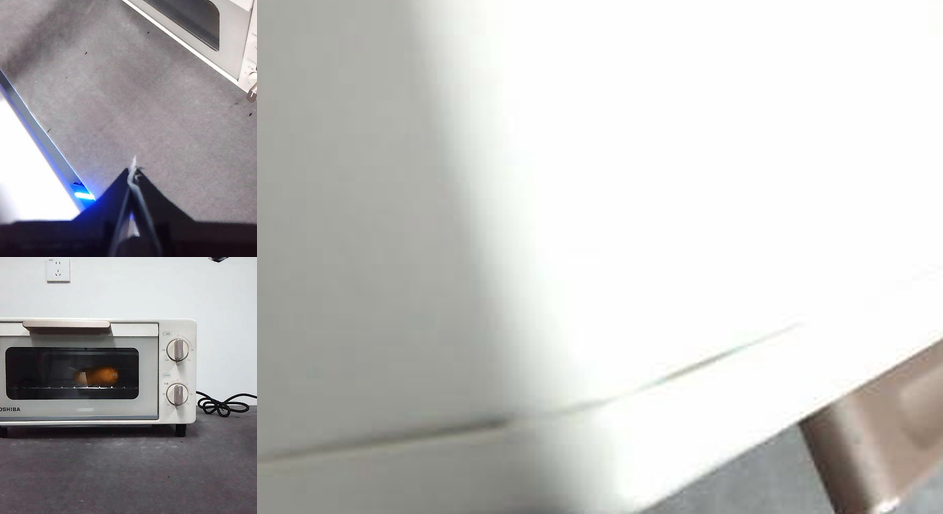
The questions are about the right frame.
From where this photo was taken, how far away is the point at column 409, row 298?
A. 23 millimetres
B. 103 millimetres
C. 11 millimetres
D. 49 millimetres
B.
Which of the two, the point at column 519, row 275 or the point at column 804, row 187, is further from the camera?
A. the point at column 804, row 187
B. the point at column 519, row 275
A.
Please give distance of the point at column 716, row 292 from the point at column 409, row 298.
A. 37 millimetres
B. 73 millimetres
A.
what is distance of the point at column 737, row 435 to the camera
A. 112 millimetres
B. 207 millimetres
A.
Please report the distance between the lens and the point at column 564, row 205.
A. 63 millimetres
B. 98 millimetres
B.
